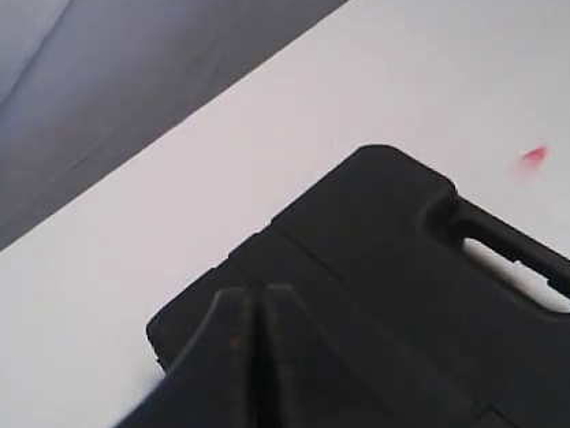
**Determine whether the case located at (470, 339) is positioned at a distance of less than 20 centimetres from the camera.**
No

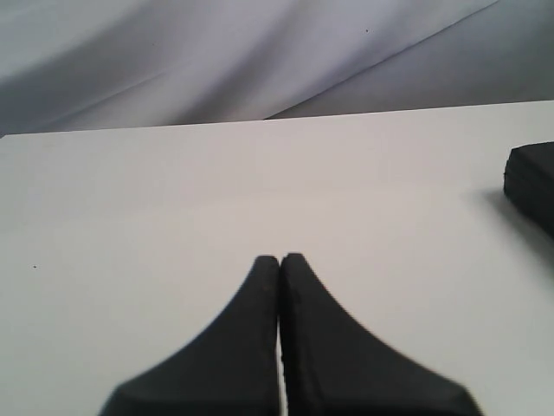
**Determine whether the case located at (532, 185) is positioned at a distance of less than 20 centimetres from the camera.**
No

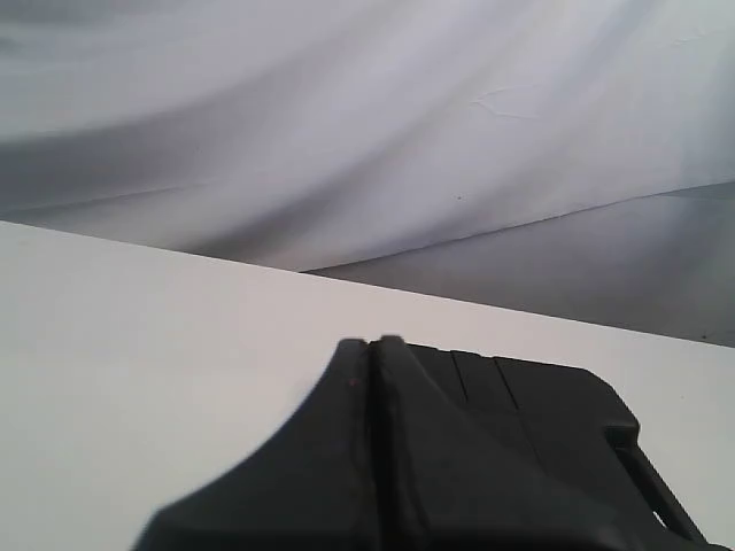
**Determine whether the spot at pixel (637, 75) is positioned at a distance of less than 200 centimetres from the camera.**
Yes

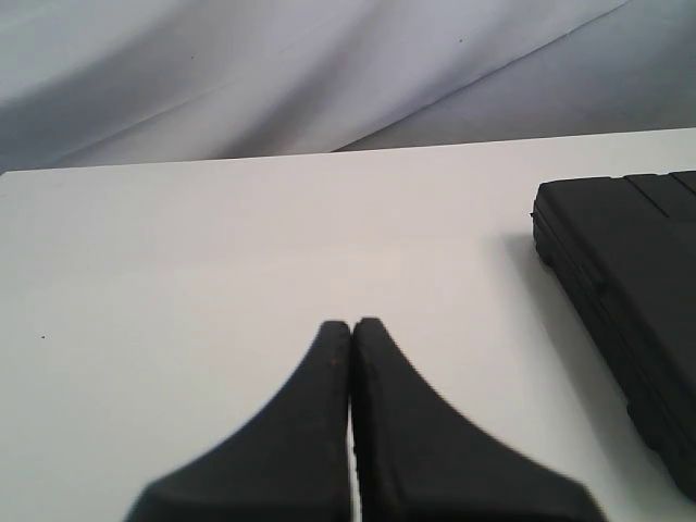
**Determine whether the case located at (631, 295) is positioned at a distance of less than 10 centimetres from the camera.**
No

